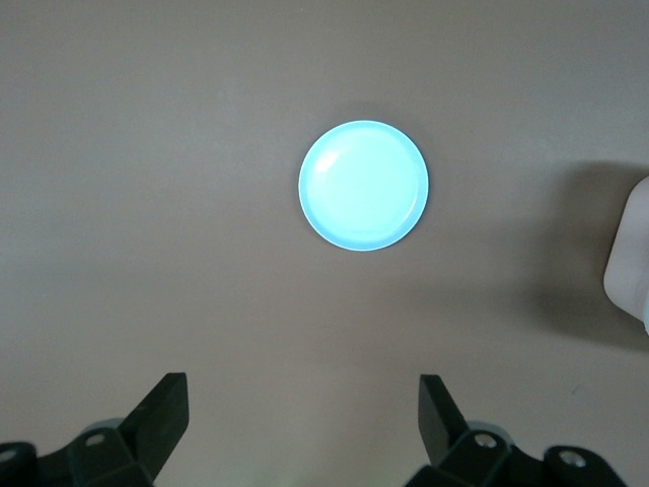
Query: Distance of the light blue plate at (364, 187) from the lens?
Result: It's 57.5 centimetres away.
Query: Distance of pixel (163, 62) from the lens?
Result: It's 58.5 centimetres away.
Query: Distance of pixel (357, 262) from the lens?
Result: It's 60.1 centimetres away.
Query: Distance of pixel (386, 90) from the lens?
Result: It's 55.6 centimetres away.
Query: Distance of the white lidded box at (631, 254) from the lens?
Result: It's 49.4 centimetres away.
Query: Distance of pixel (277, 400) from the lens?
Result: It's 65.4 centimetres away.
